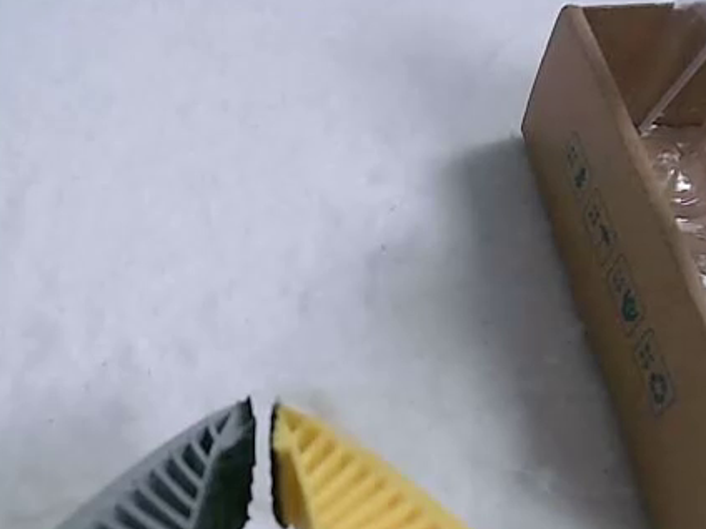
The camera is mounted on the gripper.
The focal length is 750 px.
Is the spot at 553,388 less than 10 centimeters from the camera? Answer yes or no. no
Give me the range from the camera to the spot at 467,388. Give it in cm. 22.2 centimeters
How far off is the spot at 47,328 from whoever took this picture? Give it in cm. 22.5 centimeters
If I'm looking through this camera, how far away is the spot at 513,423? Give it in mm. 216 millimeters
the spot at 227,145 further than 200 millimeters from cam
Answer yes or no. yes
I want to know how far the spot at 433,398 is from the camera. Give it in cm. 22.0 centimeters
